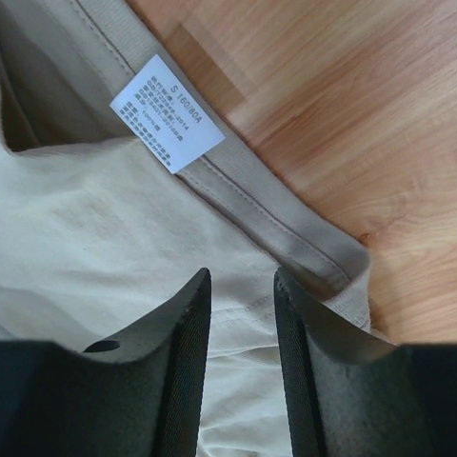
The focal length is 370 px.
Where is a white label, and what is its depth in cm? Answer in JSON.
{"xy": [155, 105], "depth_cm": 11.5}
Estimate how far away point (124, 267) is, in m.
0.173
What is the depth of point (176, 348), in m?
0.075
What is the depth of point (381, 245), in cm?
14.3
